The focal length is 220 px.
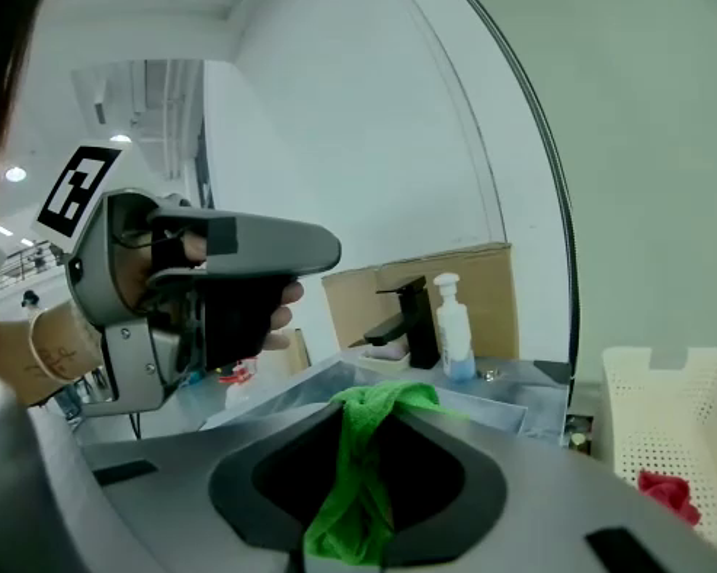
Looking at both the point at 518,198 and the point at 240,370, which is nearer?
the point at 518,198

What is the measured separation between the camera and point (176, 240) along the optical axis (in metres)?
0.094

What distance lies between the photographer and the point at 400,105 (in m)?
0.420

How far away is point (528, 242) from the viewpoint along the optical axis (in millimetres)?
299

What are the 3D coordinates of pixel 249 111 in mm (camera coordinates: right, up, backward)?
(-640, 1019, -1002)

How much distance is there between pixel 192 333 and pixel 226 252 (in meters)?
0.072

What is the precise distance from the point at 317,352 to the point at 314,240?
3.109 ft

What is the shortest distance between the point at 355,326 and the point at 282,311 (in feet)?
1.863

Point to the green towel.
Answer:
[352, 496]

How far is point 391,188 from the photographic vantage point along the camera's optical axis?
504 millimetres

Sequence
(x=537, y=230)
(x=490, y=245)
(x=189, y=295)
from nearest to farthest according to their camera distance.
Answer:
(x=189, y=295) < (x=537, y=230) < (x=490, y=245)

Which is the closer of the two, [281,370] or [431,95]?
[431,95]

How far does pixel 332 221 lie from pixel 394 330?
486 millimetres

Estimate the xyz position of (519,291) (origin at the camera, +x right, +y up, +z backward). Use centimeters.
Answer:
(28.0, -0.8, -32.6)

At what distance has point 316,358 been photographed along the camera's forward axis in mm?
1025

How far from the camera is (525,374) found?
278 millimetres

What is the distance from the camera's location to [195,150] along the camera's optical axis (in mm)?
4011

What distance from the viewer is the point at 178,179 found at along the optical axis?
4.475 m
